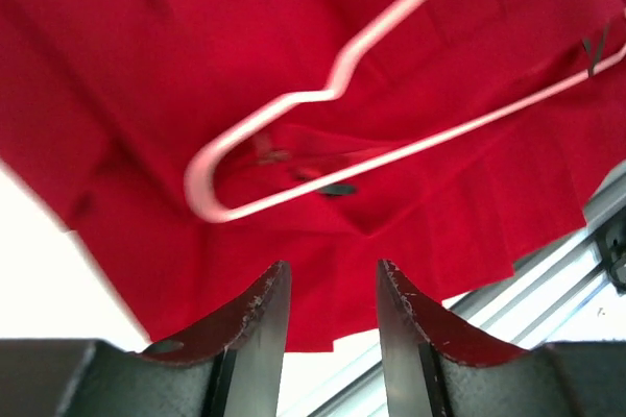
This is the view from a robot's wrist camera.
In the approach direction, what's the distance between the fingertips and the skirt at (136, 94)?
3.5in.
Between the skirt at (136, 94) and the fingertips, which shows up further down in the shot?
The fingertips.
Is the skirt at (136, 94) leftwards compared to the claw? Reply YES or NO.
YES.
